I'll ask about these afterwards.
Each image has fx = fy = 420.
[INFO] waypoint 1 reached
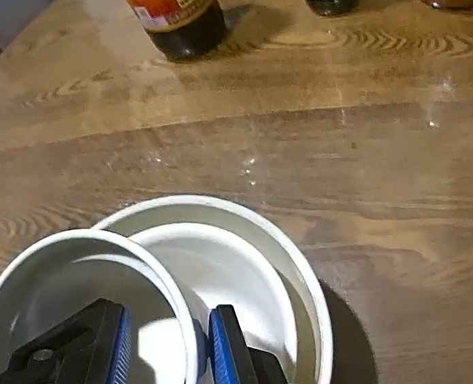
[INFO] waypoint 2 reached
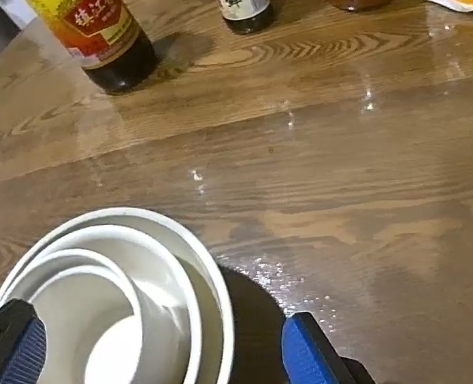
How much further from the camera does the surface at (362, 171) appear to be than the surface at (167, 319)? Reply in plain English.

The surface at (362, 171) is 72 mm farther back.

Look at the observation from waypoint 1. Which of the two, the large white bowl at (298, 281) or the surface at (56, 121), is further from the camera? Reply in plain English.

That would be the surface at (56, 121).

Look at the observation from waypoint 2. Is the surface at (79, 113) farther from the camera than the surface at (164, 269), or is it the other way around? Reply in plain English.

The surface at (79, 113) lies farther out.

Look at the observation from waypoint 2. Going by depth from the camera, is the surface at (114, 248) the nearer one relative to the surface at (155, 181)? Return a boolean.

True

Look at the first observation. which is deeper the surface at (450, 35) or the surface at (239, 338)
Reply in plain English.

The surface at (450, 35), I'd say.

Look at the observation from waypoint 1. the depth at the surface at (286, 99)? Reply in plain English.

Depth: 278 mm.

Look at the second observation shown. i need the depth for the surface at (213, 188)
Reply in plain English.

268 mm.

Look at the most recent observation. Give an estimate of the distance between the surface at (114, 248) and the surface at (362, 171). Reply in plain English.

About 146 mm, straight-line.

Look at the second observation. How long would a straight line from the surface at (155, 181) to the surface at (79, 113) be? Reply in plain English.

Around 134 mm, point to point.

